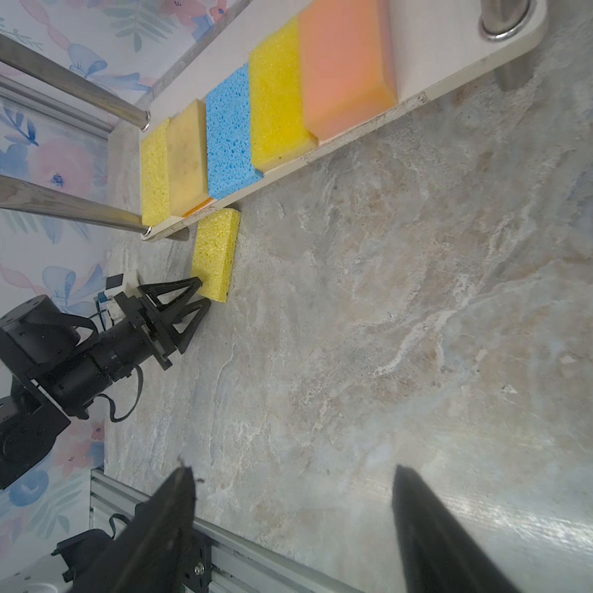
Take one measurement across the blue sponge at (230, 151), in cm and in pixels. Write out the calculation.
Real size ~ 12.3 cm
Edges: (222, 83), (236, 190)
Size in pixels = sqrt((236 - 222)**2 + (190 - 83)**2) = 108 px
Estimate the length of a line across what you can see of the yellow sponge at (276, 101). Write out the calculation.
Real size ~ 11.9 cm
Edges: (266, 38), (286, 161)
Size in pixels = sqrt((286 - 266)**2 + (161 - 38)**2) = 125 px
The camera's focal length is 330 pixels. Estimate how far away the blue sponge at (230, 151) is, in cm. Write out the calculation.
Distance from the camera = focal length * real size / size in pixels = 330 * 12.3 / 108 = 37.6 cm
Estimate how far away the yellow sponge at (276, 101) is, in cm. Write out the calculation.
Distance from the camera = focal length * real size / size in pixels = 330 * 11.9 / 125 = 31.4 cm
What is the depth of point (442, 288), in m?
0.29
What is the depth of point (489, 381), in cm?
26.4
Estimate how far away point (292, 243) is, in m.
0.40
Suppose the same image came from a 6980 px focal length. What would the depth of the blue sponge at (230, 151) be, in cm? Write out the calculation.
Distance from the camera = focal length * real size / size in pixels = 6980 * 12.3 / 108 = 794.9 cm
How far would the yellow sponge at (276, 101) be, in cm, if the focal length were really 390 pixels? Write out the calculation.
Distance from the camera = focal length * real size / size in pixels = 390 * 11.9 / 125 = 37.1 cm
